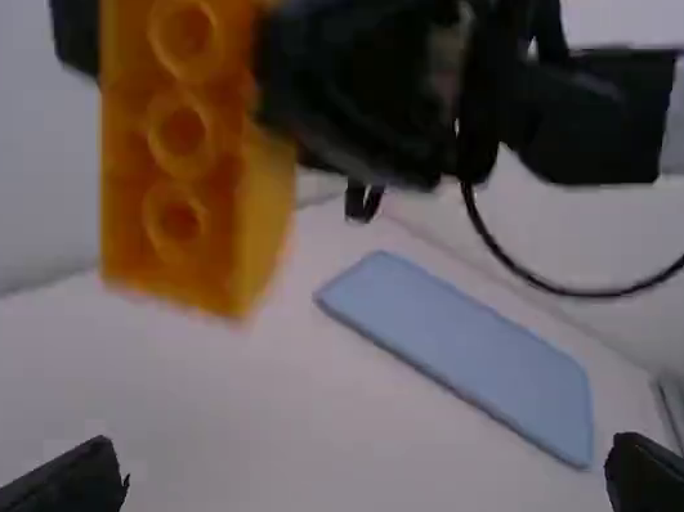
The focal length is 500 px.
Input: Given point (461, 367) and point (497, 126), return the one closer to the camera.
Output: point (497, 126)
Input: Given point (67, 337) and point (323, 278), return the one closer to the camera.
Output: point (67, 337)
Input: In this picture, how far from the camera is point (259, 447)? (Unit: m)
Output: 0.396
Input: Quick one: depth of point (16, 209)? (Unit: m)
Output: 0.425
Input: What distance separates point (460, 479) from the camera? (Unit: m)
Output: 0.453
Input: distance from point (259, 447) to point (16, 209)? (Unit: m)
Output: 0.280
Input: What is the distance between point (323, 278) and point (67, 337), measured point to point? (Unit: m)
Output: 0.347
